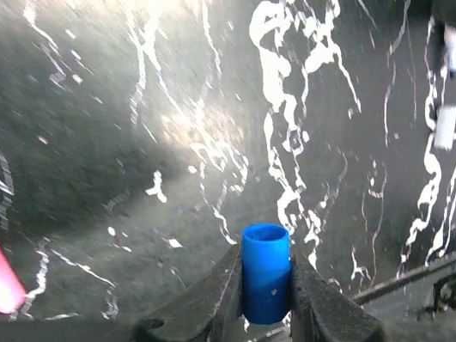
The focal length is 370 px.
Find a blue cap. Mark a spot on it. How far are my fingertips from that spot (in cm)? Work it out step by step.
Where the fingertips would meet: at (267, 256), depth: about 14.9 cm
Blue cap: at (264, 238), depth: about 12.9 cm
Ahead = object depth - fingertip depth = 12.9 - 14.9 = -2.0 cm
Right of the fingertips: about -0.1 cm
Down from the fingertips: about -0.9 cm
Distance = sqrt(ahead^2 + right^2 + down^2) = sqrt((-2.0)^2 + (-0.1)^2 + (-0.9)^2) = 2.2 cm
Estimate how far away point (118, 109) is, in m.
0.165
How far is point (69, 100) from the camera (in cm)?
15.4
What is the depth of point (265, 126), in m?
0.206
